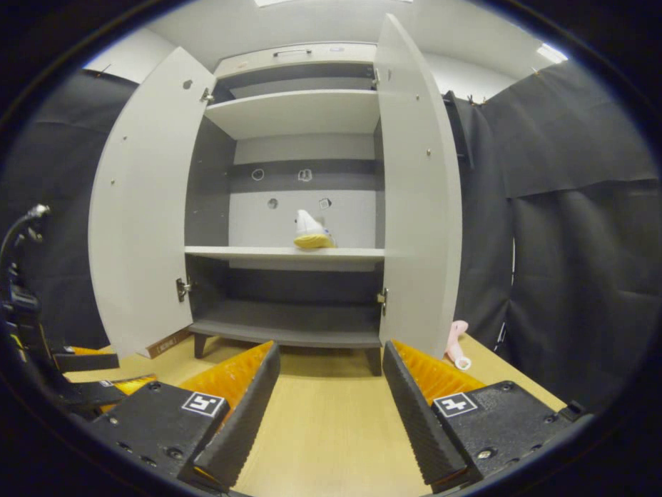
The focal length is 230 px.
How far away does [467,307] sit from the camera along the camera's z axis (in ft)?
3.14

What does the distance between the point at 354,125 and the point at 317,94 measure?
0.688 feet

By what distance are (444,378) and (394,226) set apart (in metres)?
0.32

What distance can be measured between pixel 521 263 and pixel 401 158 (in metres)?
1.00

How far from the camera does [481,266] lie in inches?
37.03

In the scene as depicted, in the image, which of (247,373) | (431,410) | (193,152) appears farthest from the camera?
(193,152)

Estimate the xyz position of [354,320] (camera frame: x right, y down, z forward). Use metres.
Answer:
(0.059, 0.199, 0.535)

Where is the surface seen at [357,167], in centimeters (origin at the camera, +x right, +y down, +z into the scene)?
(8.9, -30.6, 71.6)

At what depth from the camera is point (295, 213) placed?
0.74 metres

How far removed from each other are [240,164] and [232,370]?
811 mm

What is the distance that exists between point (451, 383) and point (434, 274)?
6.04 inches

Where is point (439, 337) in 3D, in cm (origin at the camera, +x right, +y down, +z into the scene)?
(10.9, 9.9, 19.5)

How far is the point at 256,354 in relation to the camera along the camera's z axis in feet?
0.40

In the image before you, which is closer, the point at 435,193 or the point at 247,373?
the point at 247,373

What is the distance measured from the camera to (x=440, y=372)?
0.09 meters

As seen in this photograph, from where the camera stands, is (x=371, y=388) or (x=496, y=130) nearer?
(x=371, y=388)

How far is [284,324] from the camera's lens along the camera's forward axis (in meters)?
0.50

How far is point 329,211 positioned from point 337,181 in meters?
0.12

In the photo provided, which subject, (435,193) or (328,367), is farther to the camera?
(328,367)

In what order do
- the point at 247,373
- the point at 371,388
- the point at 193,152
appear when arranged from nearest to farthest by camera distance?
the point at 247,373
the point at 371,388
the point at 193,152

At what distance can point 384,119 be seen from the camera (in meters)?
0.41

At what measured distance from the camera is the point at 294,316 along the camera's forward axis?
561 millimetres

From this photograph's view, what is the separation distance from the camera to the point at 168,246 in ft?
1.35
